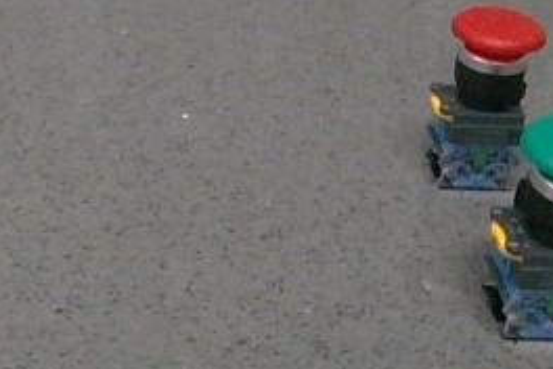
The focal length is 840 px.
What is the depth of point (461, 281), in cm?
32.3
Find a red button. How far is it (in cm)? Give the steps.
Position in the image: (499, 34)
Opposite edges: (455, 33), (545, 33)
Span in pixels = 545 - 455 = 90 px
True span ≈ 3.6 cm
Depth = focal length · true span / span in pixels = 840 · 3.6 / 90 = 33.6 cm
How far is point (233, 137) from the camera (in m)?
0.41
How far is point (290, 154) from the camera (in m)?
0.40
